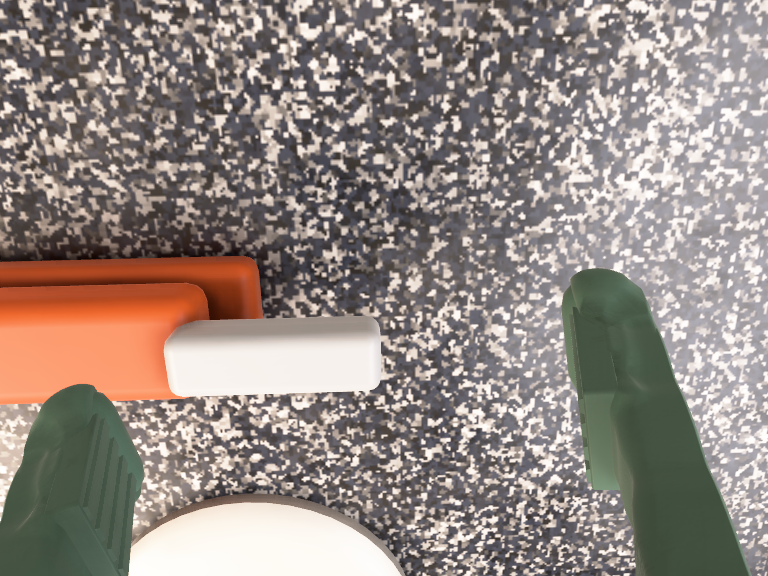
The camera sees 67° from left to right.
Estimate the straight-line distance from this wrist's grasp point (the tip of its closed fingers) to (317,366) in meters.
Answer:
0.106

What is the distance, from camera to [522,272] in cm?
30.7

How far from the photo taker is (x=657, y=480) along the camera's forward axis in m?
0.076

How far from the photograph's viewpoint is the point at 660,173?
0.292 meters

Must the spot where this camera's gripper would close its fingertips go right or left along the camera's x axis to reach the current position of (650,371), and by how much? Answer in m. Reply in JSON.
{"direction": "right", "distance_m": 0.054}

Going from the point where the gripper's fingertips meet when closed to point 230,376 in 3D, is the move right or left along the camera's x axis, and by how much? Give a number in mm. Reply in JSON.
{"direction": "left", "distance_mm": 54}

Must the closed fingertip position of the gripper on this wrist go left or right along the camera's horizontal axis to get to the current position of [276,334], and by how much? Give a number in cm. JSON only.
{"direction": "left", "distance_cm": 3.5}

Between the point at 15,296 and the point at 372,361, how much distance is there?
0.159m

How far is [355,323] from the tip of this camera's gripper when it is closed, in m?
0.112

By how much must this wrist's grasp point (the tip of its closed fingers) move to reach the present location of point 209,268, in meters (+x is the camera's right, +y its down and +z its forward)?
(-0.075, -0.030, 0.144)

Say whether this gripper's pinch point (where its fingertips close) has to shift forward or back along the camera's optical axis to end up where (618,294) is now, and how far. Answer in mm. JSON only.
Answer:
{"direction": "back", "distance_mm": 20}

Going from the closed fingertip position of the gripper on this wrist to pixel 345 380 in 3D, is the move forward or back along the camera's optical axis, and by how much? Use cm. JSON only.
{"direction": "forward", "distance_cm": 10.7}

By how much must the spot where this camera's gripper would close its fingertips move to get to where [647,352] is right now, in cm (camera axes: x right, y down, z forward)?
(5.6, -1.0, -3.3)

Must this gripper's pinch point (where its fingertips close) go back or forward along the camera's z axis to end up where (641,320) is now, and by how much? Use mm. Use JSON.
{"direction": "back", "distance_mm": 24}

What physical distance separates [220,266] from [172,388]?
65 millimetres

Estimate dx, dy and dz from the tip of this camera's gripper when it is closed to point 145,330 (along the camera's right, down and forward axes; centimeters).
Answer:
(-9.2, -0.3, 11.2)

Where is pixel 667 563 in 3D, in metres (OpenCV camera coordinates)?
(0.032, 0.031, 0.065)

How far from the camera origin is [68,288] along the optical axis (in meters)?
0.262

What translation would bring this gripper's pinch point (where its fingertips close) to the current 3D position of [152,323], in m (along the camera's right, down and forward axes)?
(-0.089, -0.006, 0.111)

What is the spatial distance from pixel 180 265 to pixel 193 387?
68 mm
